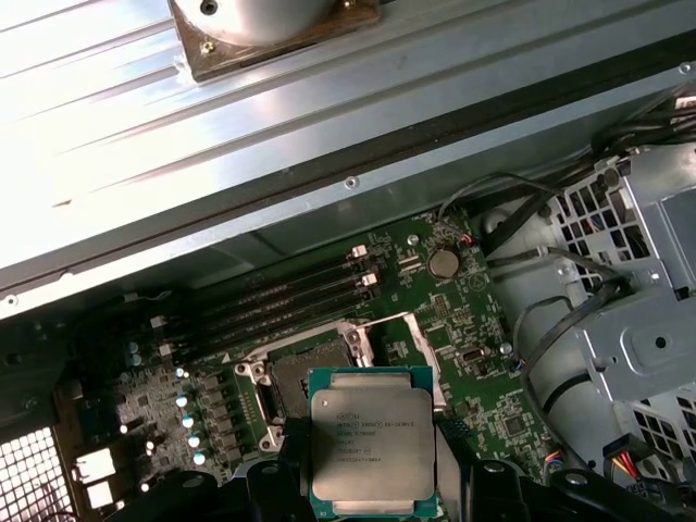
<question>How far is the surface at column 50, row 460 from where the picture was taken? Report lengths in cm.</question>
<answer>Around 26.1 cm.</answer>
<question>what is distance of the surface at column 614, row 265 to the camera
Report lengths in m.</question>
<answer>I'd say 0.265 m.</answer>
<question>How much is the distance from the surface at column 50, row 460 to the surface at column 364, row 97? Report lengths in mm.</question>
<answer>Best guess: 320 mm.</answer>
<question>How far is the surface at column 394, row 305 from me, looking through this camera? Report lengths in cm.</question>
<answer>Somewhere near 30.7 cm.</answer>
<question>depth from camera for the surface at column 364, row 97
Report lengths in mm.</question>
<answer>321 mm.</answer>
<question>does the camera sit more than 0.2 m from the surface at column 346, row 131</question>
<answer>yes</answer>
